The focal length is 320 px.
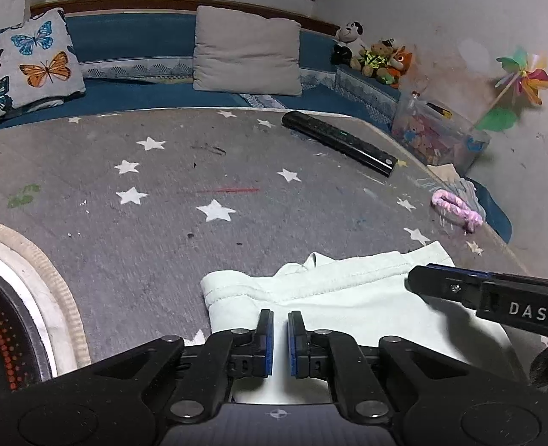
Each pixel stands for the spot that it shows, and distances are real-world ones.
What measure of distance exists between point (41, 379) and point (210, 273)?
0.117m

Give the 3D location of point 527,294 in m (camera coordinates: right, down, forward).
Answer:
(0.142, 0.037, 0.131)

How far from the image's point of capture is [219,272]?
18.8 centimetres

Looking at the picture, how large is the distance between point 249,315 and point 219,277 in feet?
0.107

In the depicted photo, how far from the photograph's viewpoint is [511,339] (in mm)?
195

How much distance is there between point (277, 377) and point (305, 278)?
0.248 ft

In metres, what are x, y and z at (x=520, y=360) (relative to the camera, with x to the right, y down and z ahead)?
(0.200, 0.107, 0.178)

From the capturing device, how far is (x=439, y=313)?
19.6cm

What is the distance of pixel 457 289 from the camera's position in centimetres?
17.3

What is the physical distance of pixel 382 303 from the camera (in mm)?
199

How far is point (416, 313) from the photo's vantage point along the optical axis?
196 millimetres

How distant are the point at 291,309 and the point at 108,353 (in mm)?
104

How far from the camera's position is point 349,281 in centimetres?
20.4

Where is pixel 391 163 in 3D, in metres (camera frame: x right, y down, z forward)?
(0.143, -0.074, 0.363)

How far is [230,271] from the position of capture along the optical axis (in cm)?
18.4

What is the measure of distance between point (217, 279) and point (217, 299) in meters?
0.013

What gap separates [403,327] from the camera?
17.9 centimetres
